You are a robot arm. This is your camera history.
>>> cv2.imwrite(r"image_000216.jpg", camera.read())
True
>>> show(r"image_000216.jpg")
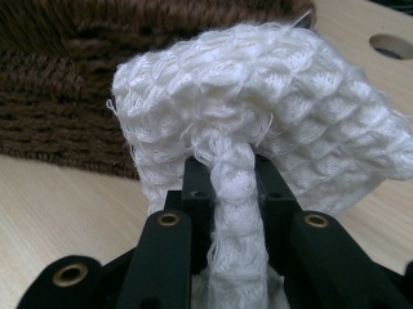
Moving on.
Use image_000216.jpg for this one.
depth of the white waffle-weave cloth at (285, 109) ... 8.6 centimetres
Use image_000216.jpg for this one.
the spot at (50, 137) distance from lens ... 16.9 centimetres
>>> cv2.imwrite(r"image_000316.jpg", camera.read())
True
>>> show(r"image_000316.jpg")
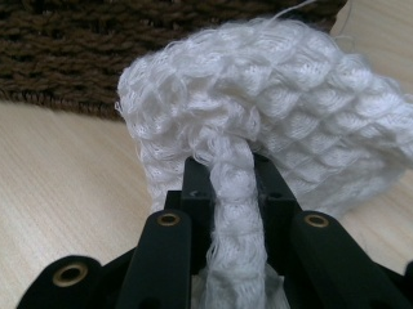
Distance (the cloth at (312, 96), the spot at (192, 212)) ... 4.8 centimetres
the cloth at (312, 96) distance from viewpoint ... 8.3 centimetres
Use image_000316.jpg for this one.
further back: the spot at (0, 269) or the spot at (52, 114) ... the spot at (52, 114)
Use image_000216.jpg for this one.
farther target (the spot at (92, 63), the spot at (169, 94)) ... the spot at (92, 63)
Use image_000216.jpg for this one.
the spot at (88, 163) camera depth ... 18.5 centimetres
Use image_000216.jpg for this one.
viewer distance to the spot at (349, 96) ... 8.6 centimetres
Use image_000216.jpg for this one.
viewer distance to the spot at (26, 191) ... 18.2 centimetres
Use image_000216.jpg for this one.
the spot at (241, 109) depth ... 8.5 centimetres
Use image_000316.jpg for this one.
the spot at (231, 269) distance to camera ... 7.1 centimetres
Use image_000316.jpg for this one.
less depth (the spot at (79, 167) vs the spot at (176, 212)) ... the spot at (176, 212)
